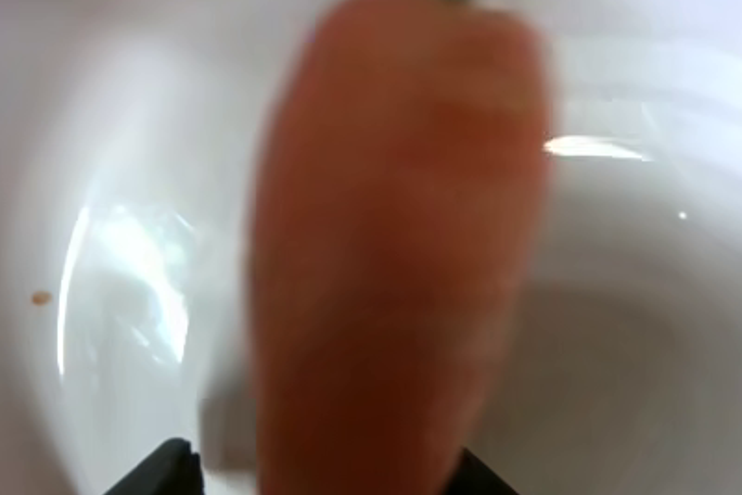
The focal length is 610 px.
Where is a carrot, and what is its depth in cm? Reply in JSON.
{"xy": [403, 173], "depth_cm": 7.8}
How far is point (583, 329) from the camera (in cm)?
8.7
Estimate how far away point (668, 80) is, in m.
0.074
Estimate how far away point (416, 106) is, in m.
0.076
